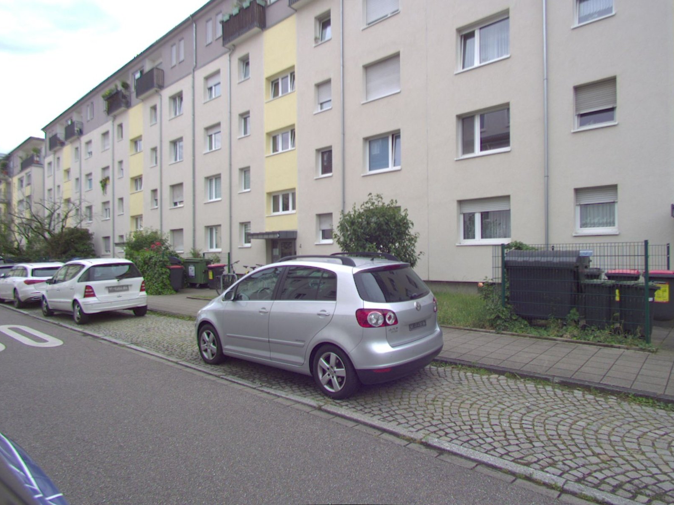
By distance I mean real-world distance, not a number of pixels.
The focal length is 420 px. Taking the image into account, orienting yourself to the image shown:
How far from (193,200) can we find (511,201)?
60.4 ft

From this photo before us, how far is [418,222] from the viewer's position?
14.4 meters

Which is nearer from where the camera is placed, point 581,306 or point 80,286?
point 581,306

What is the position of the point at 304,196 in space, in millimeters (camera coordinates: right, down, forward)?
(-1405, -2372, 18360)

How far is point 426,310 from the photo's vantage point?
4.98 m

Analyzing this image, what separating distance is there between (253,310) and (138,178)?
94.0 ft

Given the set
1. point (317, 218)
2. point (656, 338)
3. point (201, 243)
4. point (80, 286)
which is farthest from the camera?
point (201, 243)

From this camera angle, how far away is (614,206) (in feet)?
35.1

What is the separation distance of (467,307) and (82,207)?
3883 centimetres

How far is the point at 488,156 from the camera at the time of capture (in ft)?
41.6

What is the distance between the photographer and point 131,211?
31.0 metres

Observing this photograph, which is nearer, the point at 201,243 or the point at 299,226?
the point at 299,226

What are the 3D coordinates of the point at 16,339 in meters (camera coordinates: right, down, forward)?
(-6.38, 1.69, 8.64)

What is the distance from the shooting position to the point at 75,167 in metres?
39.6

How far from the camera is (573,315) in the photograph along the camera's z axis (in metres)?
6.80

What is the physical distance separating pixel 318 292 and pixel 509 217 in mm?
9755

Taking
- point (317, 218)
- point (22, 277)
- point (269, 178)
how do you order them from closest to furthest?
1. point (22, 277)
2. point (317, 218)
3. point (269, 178)

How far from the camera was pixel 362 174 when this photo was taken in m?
16.2

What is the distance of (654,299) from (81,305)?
11797 millimetres

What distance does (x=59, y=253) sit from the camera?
32.5 meters

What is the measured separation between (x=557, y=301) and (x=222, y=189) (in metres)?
19.0

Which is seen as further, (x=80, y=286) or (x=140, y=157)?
(x=140, y=157)

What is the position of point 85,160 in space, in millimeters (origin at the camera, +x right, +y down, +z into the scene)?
(-22114, -7880, 37866)
